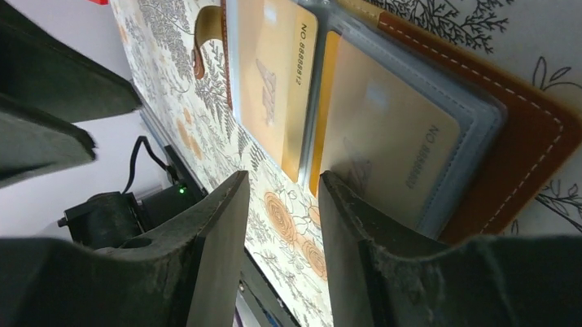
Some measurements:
Prompt: is the card holder at pixel <541, 133> on the gripper's right side
Options: No | Yes
Response: Yes

Prompt: how much to nudge the hand left or right for the beige-orange credit card at pixel <386, 132>
Options: right by 3.2 cm | left by 3.2 cm
Response: right by 3.2 cm

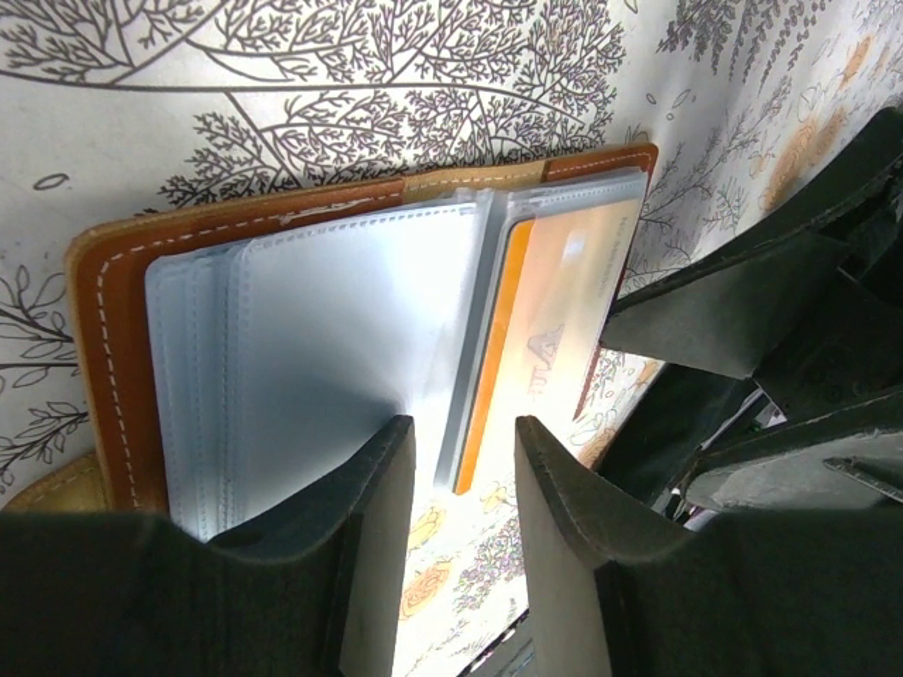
Prompt: is the beige-orange credit card at pixel <569, 247> on the gripper's right side
Options: Yes | No
Response: Yes

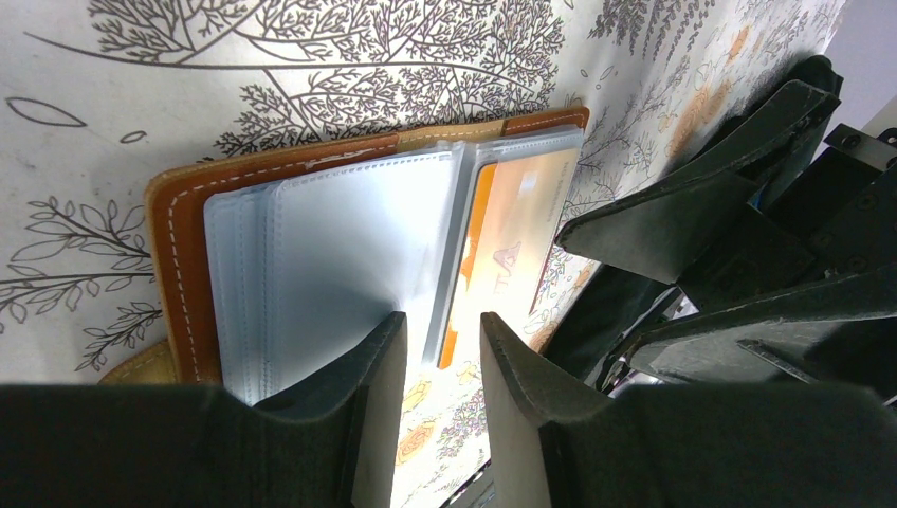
Prompt: is the beige-orange credit card at pixel <522, 184> on the gripper's right side
Options: No | Yes
Response: Yes

